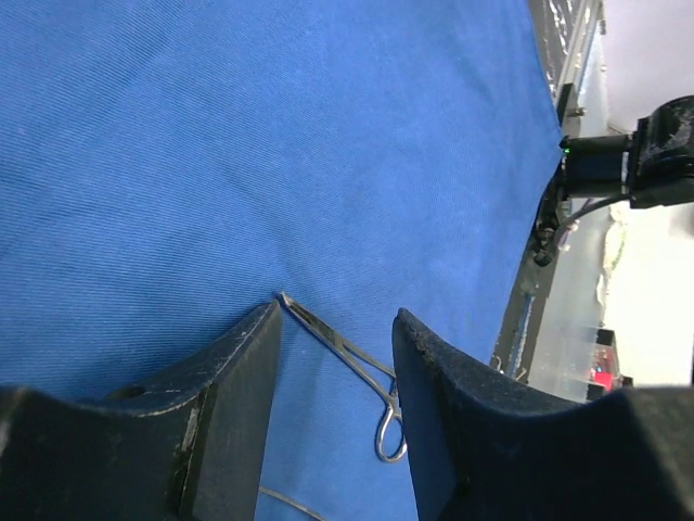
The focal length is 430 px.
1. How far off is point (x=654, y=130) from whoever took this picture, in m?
Maybe 0.375 m.
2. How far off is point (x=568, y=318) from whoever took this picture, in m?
Maybe 0.569 m.
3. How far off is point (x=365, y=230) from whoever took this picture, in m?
Maybe 0.186 m.
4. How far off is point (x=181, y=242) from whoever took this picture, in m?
Maybe 0.120 m.
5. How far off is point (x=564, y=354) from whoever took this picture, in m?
Maybe 0.559 m.
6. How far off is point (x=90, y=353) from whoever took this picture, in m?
Maybe 0.103 m.
